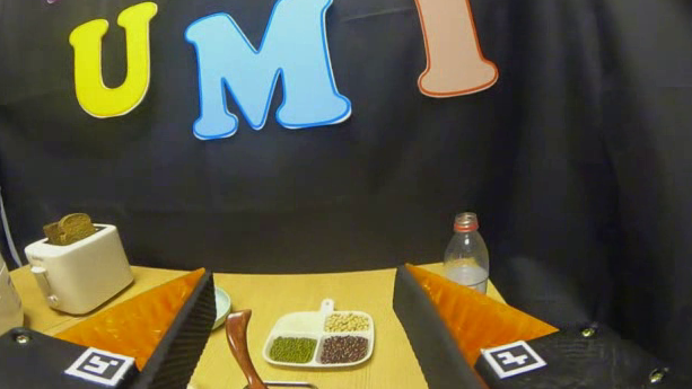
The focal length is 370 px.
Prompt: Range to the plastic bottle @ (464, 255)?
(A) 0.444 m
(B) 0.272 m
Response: A

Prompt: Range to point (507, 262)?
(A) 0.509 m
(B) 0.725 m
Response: B

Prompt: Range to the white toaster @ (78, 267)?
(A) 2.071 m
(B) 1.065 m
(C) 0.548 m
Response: C

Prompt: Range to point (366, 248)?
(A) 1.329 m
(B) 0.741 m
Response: B

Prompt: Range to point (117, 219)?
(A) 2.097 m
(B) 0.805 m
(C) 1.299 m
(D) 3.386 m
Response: B

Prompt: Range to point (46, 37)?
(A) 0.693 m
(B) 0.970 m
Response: A

